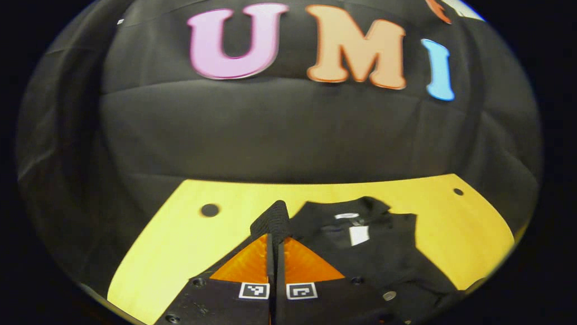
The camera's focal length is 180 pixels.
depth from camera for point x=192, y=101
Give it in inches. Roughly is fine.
Approx. 17 in
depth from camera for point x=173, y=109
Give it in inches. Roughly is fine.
Approx. 17 in
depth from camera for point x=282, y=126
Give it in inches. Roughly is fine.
Approx. 19 in
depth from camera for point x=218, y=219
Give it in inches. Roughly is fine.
Approx. 14 in
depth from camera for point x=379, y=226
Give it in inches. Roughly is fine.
Approx. 14 in
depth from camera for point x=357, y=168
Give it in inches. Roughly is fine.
Approx. 22 in
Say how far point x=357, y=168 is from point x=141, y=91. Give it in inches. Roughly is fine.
Approx. 31 in
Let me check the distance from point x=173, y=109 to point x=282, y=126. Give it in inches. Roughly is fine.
Approx. 13 in
